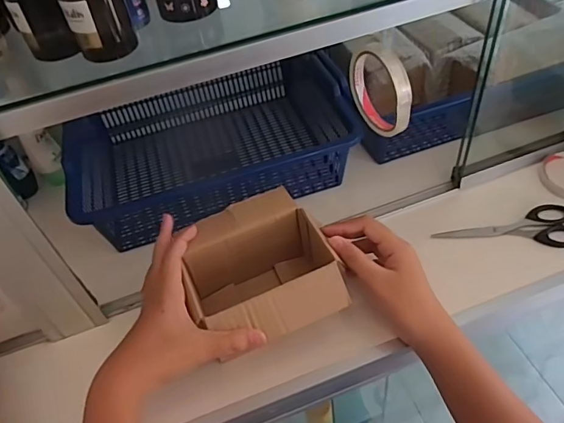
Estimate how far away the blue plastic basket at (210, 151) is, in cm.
64.8
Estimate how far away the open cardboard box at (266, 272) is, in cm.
46.9
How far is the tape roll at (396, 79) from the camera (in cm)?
46.7
